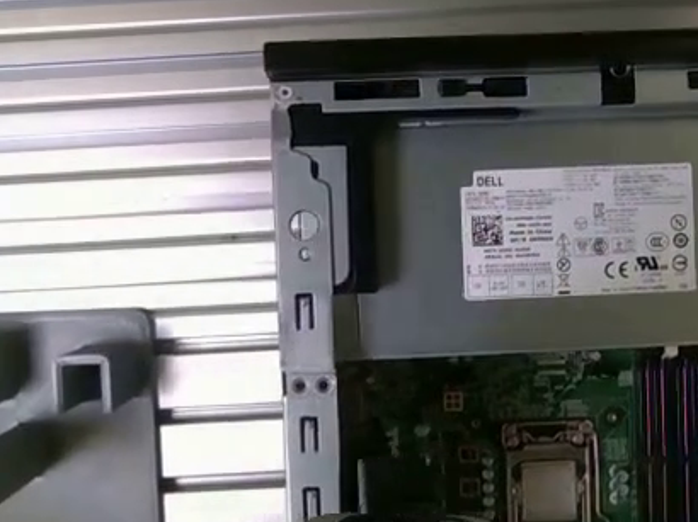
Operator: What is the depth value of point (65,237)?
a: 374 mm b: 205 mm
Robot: a
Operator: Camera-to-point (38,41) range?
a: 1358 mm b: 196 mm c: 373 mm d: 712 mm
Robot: c
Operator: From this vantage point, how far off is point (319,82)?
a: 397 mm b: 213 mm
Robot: b
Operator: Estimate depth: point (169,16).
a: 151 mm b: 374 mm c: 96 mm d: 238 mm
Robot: b
